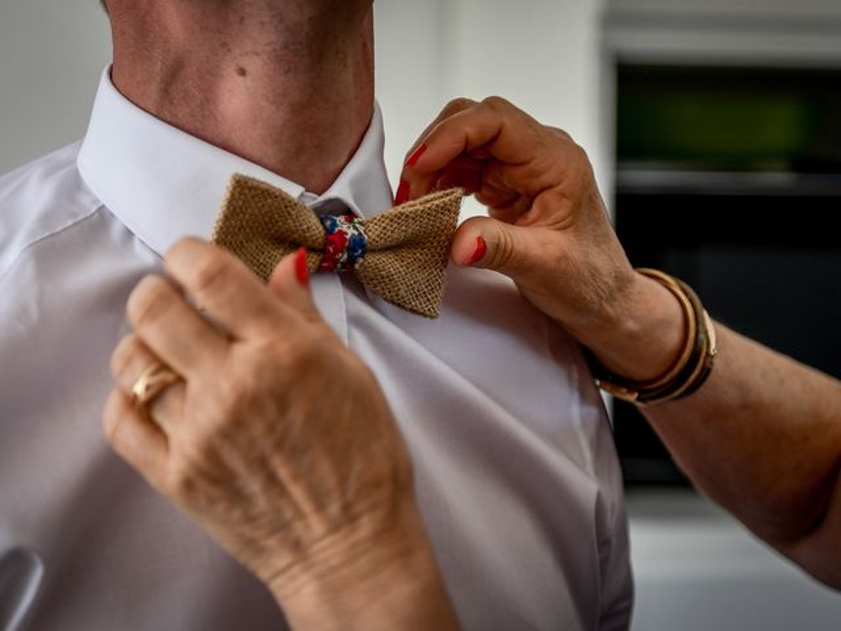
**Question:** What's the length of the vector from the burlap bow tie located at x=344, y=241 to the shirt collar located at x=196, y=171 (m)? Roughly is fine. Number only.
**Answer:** 0.07

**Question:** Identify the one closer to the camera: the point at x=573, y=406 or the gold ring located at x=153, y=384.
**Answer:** gold ring located at x=153, y=384

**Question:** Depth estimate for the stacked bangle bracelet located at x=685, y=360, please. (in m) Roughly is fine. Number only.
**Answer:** 0.78

